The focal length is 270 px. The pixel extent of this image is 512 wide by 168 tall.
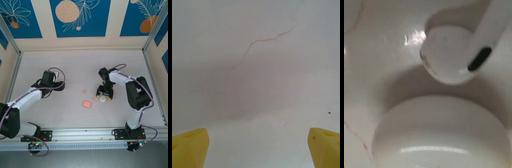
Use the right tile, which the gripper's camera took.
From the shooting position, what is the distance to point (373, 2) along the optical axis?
0.239 ft

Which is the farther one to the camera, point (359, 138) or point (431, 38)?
point (359, 138)

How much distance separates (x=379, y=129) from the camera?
9.2 centimetres

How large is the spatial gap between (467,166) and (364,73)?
0.147ft

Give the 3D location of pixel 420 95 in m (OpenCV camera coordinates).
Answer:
(-0.003, 0.004, 0.095)

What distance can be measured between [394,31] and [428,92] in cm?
2.6

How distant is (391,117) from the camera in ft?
0.298

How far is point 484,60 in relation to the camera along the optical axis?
0.214ft

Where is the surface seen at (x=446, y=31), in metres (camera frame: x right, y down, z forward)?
(0.005, -0.015, 0.074)

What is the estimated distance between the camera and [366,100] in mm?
100

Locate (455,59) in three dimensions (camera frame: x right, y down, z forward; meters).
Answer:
(0.007, -0.006, 0.070)

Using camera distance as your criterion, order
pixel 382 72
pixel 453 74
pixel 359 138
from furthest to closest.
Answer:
pixel 359 138 > pixel 382 72 > pixel 453 74

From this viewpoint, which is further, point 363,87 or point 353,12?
point 363,87

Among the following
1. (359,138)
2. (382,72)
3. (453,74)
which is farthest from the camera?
(359,138)

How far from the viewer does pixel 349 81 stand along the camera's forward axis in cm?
9.4

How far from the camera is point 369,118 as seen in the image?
10.7cm

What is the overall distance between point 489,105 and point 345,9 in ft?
0.186

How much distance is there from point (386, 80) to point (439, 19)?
3.0 centimetres

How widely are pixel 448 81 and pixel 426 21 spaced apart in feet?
0.059

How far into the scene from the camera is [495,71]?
85 millimetres

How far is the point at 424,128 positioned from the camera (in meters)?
0.081
